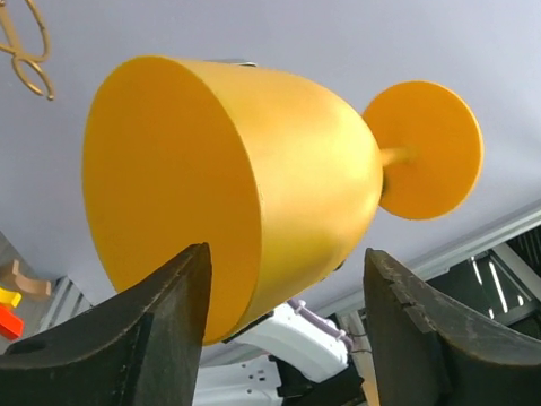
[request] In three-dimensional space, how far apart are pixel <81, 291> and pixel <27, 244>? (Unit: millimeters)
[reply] Just about 124 mm.
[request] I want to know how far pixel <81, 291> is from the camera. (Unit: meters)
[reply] About 0.87 m.
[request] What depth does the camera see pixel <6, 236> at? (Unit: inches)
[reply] I'd estimate 30 in.
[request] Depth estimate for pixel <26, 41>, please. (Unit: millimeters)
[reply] It's about 671 mm away.
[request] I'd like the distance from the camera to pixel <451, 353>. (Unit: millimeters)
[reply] Depth: 66 mm.
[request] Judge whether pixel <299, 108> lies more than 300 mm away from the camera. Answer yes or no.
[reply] no
